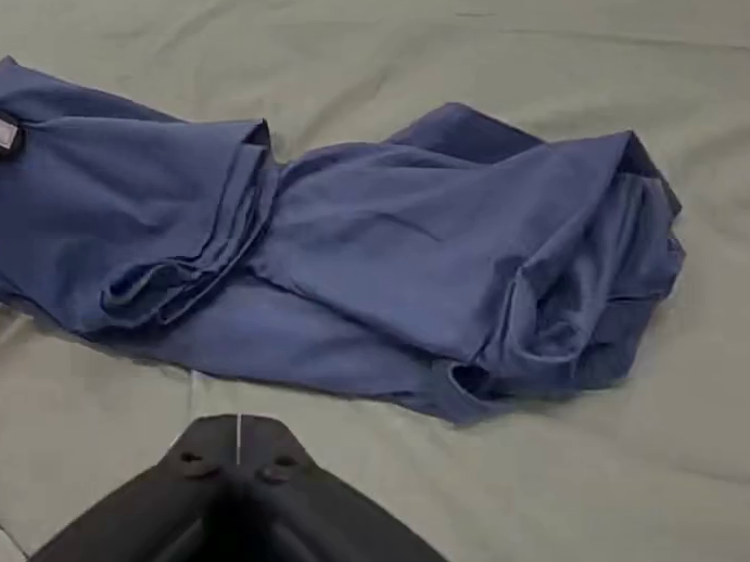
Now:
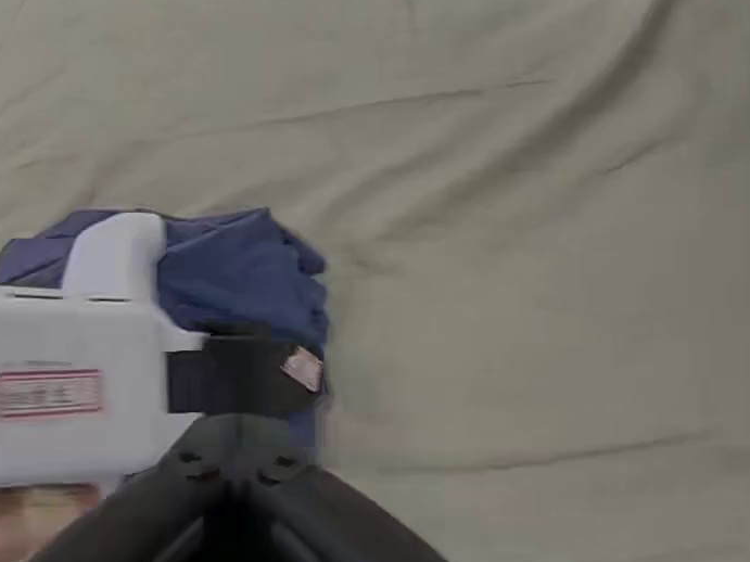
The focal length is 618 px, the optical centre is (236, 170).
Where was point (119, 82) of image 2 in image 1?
out of view
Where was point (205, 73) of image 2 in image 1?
out of view
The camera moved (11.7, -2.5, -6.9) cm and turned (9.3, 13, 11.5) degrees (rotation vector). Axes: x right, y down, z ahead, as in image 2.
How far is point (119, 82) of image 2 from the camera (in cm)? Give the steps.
Match in image 1: out of view, so can't triangulate
Estimated depth ≈ 59.6 cm
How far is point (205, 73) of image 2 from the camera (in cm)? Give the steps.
Match in image 1: out of view, so can't triangulate
Estimated depth ≈ 55.0 cm
